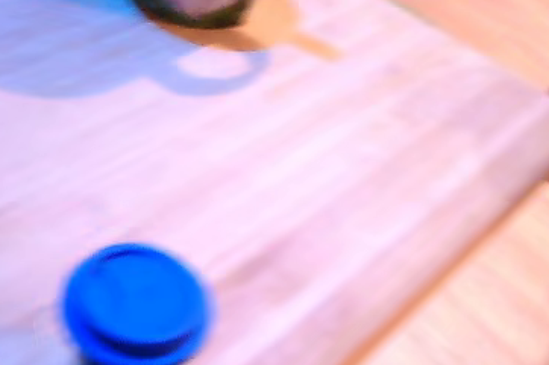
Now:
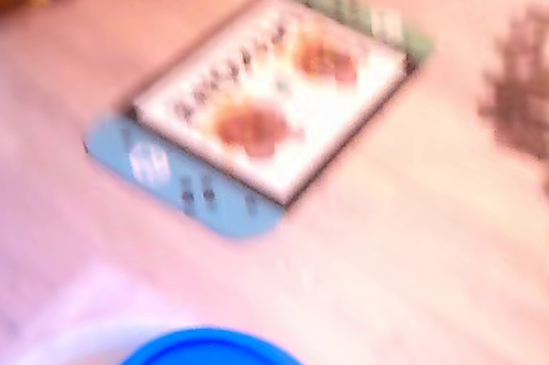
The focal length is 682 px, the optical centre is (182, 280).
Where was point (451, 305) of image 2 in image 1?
[458, 284]
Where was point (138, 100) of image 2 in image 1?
hidden
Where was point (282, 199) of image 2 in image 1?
hidden
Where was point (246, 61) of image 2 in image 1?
hidden
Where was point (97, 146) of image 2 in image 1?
hidden
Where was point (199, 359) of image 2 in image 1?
moved
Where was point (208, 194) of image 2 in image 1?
hidden
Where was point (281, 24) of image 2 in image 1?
hidden
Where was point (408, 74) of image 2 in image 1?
hidden
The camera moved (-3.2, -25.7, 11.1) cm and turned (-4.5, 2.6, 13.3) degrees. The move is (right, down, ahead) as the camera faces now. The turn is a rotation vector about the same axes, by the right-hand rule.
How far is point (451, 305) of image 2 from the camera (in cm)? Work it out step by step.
Match in image 1: (458, 284)
Lens distortion: small
Corrected for the turn = (458, 284) rotated by (4.5, -2.6, -13.3) degrees = (412, 172)
Disparity in y = 172 - 305 = -133 px
Pixels from centre = 172 - 280 = -108 px
Depth = (focal length * move down - pixels from centre * move ahead) / disparity = (682 * (-25.7) - (-108) * 11.1) / (-133) = (-17527.4 - (-1198.8)) / (-133) = -16328.6 / (-133) = 122.8 cm
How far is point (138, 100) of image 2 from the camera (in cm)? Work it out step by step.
Match in image 1: hidden, so can't triangulate
Estimated depth: about 147.0 cm
